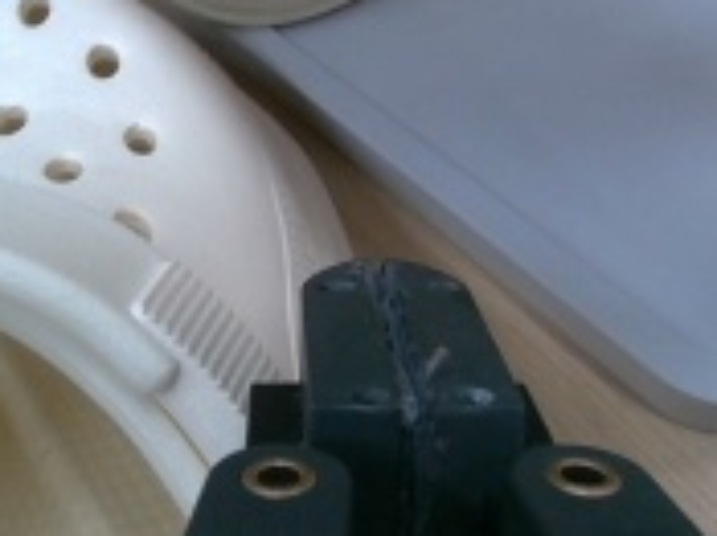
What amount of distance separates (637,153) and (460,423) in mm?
137

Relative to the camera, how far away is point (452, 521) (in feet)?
0.26

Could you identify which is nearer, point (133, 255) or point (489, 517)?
point (489, 517)

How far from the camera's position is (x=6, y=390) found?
0.20 meters

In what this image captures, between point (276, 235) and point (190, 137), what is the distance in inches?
0.94

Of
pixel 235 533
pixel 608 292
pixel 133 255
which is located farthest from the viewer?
pixel 608 292

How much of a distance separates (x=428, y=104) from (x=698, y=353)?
0.282 ft

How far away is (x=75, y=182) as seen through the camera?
14.6cm

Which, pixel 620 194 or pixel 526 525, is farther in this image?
pixel 620 194

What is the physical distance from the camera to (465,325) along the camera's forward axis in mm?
95

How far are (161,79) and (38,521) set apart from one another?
9.6cm

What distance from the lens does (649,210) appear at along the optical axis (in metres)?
0.19

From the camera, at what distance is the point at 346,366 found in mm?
86

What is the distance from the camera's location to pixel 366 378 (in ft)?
0.28

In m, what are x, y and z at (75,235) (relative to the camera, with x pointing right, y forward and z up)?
(-0.032, 0.098, 0.004)

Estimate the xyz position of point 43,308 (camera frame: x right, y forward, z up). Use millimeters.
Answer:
(-40, 110, -5)

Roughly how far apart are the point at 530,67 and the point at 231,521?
0.570 feet

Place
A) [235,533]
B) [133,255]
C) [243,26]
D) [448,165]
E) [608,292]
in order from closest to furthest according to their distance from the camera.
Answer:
[235,533] < [133,255] < [608,292] < [448,165] < [243,26]

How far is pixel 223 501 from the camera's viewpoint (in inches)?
2.67

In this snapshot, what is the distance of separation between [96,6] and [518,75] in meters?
0.10

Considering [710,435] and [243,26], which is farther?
[243,26]

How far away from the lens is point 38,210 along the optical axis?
10.0 centimetres

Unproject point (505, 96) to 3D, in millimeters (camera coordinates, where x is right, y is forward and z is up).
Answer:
(34, 214, 41)
